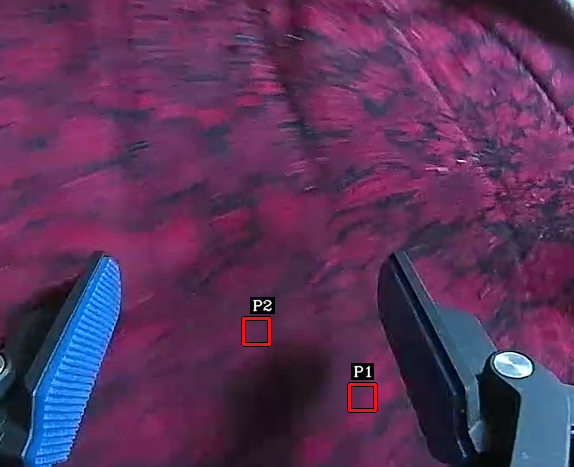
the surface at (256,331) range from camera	13.0 cm
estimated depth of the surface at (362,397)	12.7 cm
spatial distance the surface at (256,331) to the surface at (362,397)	3.2 cm
